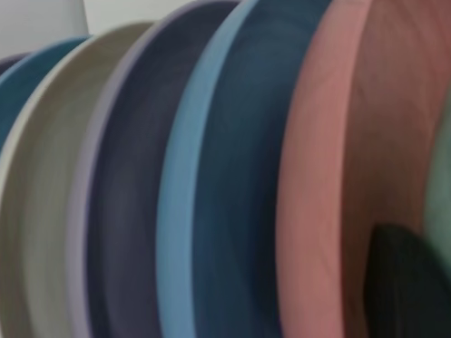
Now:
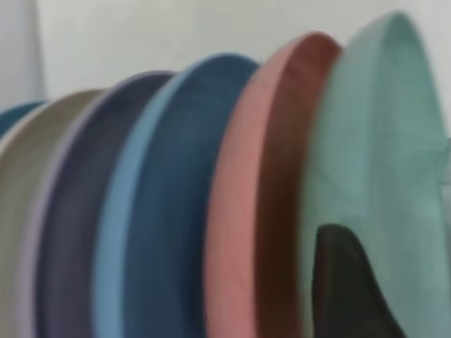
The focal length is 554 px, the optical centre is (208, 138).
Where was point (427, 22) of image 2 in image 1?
out of view
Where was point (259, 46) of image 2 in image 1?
out of view
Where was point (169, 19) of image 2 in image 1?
out of view
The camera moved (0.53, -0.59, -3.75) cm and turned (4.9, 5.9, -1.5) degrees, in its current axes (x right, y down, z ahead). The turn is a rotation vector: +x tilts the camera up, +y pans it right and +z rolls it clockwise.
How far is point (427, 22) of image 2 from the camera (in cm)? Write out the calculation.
In image 1: out of view, so can't triangulate
Depth ≈ 32.7 cm
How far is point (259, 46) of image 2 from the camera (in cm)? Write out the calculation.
In image 1: out of view, so can't triangulate
Depth ≈ 37.6 cm
